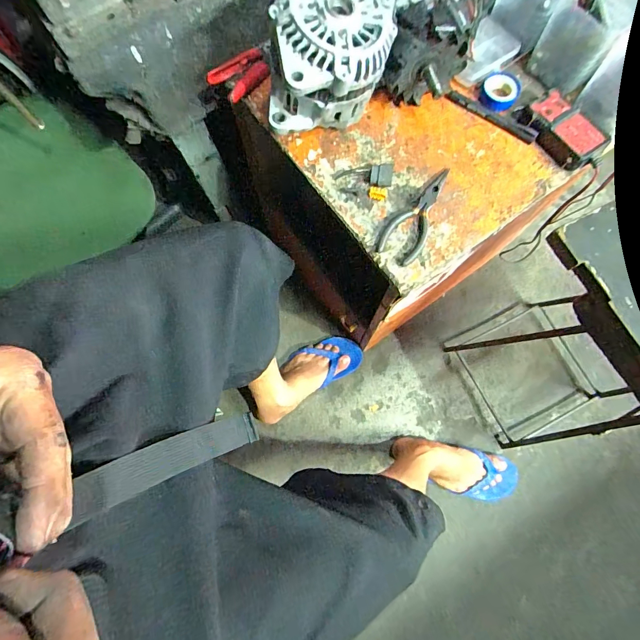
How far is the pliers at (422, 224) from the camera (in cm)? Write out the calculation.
Edge pixels: (448, 169), (399, 264)
Real size parallel to the image plane ~ 13.7 cm
Size in pixels = sqrt((448 - 399)**2 + (264 - 169)**2) = 107 px
Focal length ~ 380 px
Distance from the camera = focal length * real size / size in pixels = 380 * 13.7 / 107 = 48.7 cm
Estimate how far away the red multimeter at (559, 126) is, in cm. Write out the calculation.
Edge pixels: (533, 102), (592, 161)
Real size parallel to the image plane ~ 11.2 cm
Size in pixels = sqrt((592 - 533)**2 + (161 - 102)**2) = 83 px
Distance from the camera = focal length * real size / size in pixels = 380 * 11.2 / 83 = 51.3 cm
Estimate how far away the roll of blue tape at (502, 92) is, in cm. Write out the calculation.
Edge pixels: (479, 91), (520, 91)
Real size parallel to the image plane ~ 5.8 cm
Size in pixels = 520 - 479 = 41 px
Distance from the camera = focal length * real size / size in pixels = 380 * 5.8 / 41 = 53.8 cm
